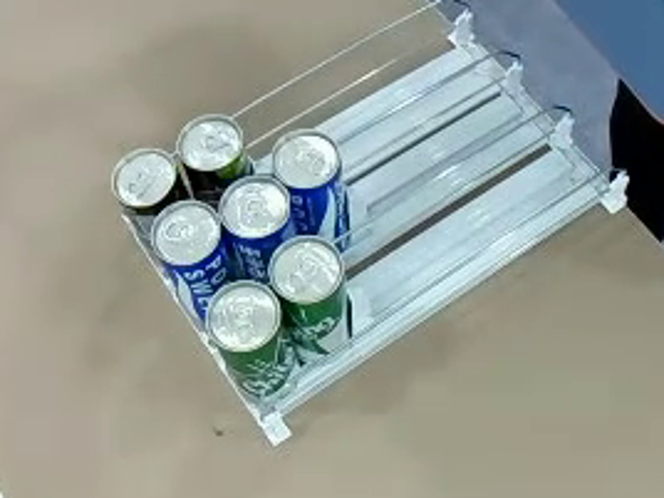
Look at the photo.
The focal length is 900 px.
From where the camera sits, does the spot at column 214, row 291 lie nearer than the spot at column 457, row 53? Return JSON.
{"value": true}
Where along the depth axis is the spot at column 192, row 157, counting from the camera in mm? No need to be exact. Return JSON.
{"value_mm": 682}
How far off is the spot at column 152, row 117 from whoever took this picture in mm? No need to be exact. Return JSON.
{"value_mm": 855}
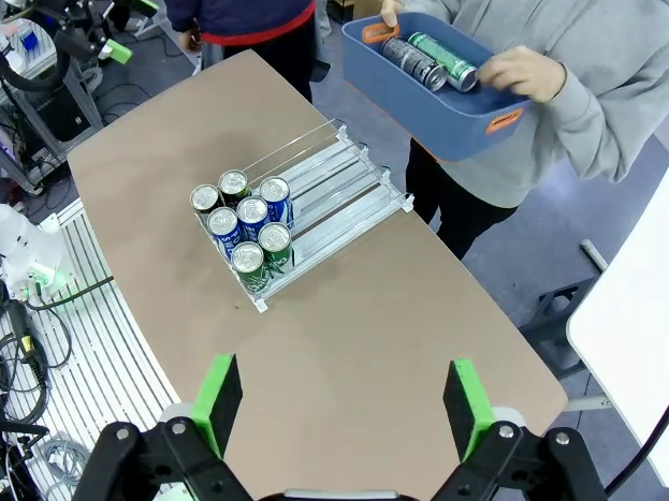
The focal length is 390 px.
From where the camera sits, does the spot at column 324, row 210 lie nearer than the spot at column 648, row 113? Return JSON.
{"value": false}
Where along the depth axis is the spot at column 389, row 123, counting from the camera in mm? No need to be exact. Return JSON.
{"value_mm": 2009}
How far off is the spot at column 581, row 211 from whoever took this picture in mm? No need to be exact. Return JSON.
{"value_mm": 1892}
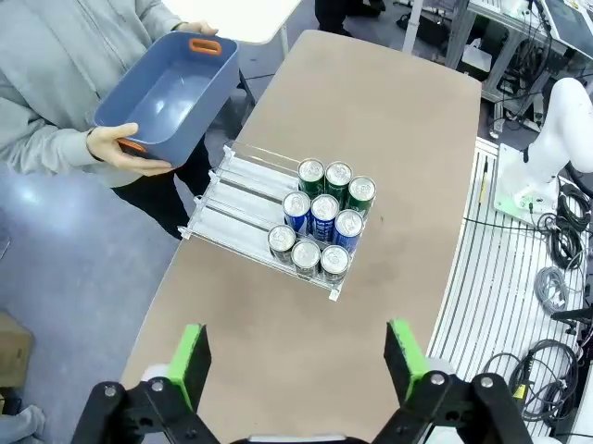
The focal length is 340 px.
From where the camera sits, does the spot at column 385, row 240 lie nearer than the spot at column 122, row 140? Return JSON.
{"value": false}
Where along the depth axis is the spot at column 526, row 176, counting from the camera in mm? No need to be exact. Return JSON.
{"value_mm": 780}
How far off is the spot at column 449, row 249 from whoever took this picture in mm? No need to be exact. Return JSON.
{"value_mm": 707}
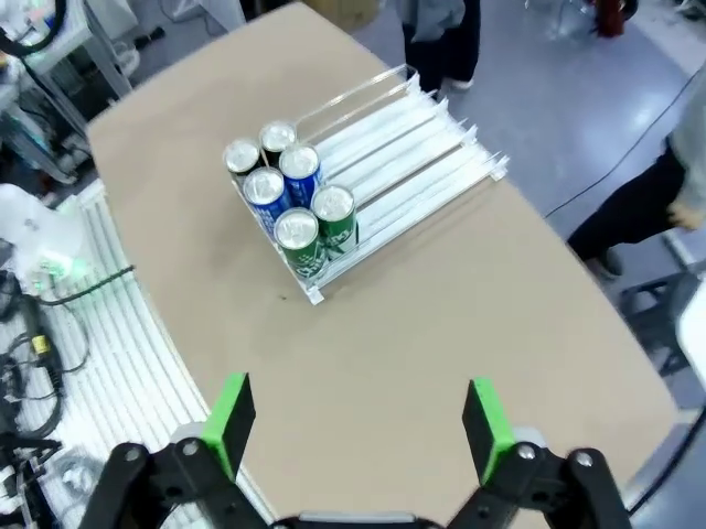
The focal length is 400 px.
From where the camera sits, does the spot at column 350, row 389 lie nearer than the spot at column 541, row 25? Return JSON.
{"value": true}
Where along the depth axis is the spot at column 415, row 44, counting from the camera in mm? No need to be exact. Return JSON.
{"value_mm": 1303}
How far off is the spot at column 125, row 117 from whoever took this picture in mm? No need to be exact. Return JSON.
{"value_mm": 719}
